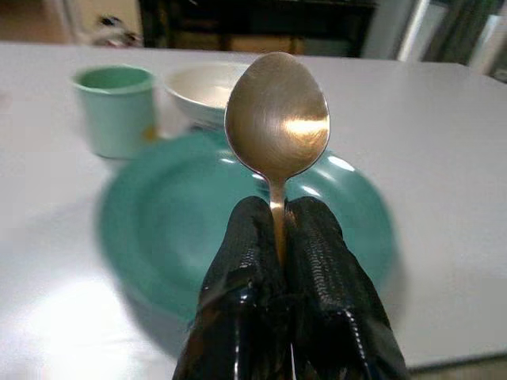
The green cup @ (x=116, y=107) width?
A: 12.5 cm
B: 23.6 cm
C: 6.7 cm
C
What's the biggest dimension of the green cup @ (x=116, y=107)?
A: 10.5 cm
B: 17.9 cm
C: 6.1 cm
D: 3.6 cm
A
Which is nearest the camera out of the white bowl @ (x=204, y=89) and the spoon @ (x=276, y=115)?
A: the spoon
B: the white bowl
A
